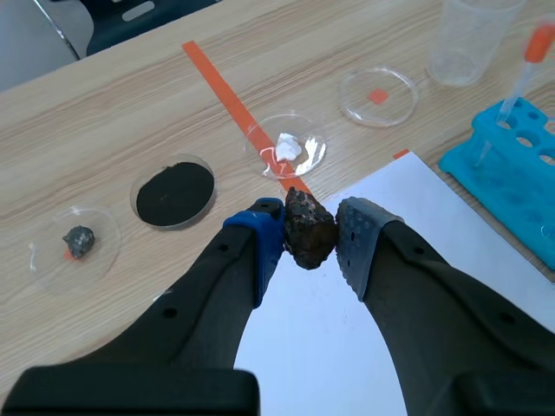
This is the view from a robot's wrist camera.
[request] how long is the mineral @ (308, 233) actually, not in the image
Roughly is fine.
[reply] 3cm
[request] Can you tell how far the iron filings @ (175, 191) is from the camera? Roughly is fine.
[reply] 36cm
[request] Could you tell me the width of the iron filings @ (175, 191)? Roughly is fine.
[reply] 8cm
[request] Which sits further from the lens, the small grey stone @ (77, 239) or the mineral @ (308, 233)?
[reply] the small grey stone
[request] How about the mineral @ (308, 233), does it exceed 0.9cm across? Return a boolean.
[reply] true
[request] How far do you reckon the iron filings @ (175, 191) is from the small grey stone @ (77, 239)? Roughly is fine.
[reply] 10cm
